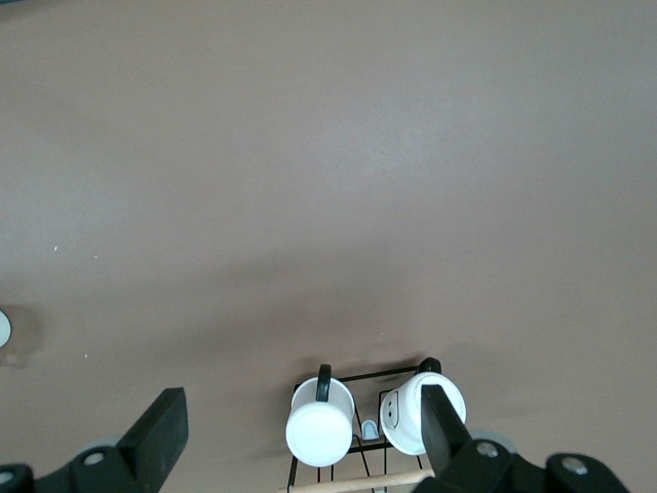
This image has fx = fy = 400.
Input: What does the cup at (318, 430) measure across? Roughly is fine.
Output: 8 cm.
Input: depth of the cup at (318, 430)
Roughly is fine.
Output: 52 cm.
